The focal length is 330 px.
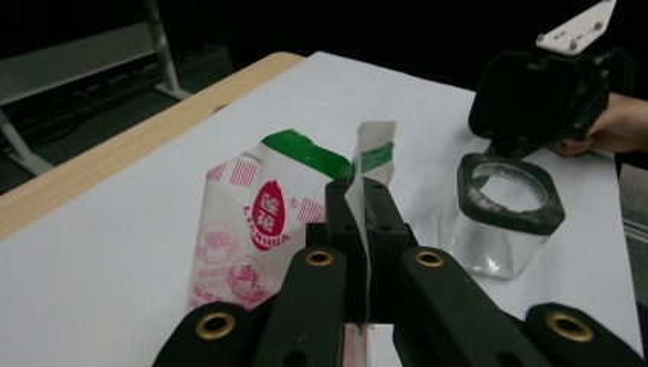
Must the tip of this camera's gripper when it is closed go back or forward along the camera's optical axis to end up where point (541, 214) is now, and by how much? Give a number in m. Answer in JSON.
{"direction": "forward", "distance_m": 0.129}

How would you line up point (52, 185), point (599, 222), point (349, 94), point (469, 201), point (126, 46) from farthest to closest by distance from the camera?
point (126, 46), point (349, 94), point (52, 185), point (599, 222), point (469, 201)

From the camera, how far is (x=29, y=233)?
30.6 cm

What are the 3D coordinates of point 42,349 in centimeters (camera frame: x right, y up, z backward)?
(-20.0, -11.9, -23.5)

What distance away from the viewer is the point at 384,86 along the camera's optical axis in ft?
1.821

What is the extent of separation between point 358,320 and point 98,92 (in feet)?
7.277

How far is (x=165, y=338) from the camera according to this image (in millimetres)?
244

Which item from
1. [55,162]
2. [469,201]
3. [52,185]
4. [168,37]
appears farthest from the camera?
[168,37]

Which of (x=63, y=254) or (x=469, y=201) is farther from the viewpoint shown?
(x=63, y=254)

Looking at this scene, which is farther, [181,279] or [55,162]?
[55,162]

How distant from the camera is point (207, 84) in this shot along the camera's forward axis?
1.978 m

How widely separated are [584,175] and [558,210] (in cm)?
21.9

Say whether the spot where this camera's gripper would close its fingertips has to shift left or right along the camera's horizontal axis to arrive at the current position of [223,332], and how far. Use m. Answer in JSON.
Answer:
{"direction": "left", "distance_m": 0.027}

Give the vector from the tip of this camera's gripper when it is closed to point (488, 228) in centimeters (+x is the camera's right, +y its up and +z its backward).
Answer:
(12.1, -3.0, -15.0)

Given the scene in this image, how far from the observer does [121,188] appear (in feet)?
1.157

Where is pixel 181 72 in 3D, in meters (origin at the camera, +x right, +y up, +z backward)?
(-0.891, 0.695, -2.076)

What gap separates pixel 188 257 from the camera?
29.5cm

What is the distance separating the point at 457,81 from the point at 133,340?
1.362 metres

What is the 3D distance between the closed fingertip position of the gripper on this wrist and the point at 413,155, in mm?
329

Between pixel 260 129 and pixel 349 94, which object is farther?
pixel 349 94

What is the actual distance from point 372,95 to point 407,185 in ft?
0.682

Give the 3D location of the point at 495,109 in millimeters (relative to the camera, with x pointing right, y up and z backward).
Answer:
(148, 63, -281)

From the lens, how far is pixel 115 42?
151.5cm

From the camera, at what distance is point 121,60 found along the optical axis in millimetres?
1574

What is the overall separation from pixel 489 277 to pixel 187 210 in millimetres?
296

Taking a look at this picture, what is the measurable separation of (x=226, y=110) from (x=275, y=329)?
0.460 meters

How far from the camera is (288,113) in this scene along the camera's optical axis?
47.9 centimetres
